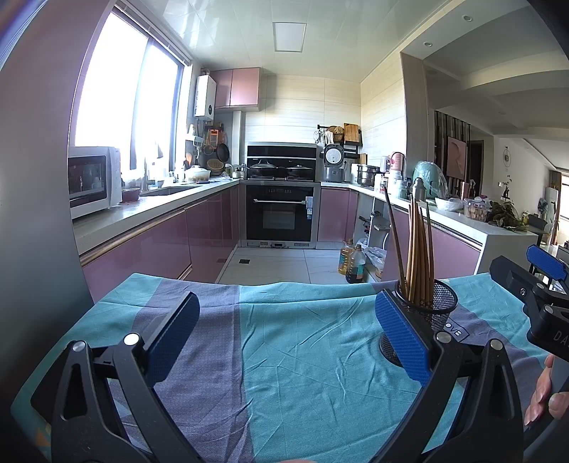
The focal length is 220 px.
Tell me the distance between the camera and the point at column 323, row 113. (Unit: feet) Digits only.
8.9
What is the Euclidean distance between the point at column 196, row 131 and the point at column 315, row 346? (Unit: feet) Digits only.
8.4
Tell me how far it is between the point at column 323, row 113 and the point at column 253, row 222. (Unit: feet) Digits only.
5.8
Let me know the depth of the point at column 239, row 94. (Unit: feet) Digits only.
7.7
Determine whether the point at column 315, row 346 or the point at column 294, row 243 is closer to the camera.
point at column 315, row 346
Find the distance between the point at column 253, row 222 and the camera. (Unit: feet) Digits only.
8.3
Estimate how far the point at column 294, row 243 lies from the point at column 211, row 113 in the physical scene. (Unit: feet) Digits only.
6.3
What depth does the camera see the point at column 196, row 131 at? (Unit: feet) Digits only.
7.2
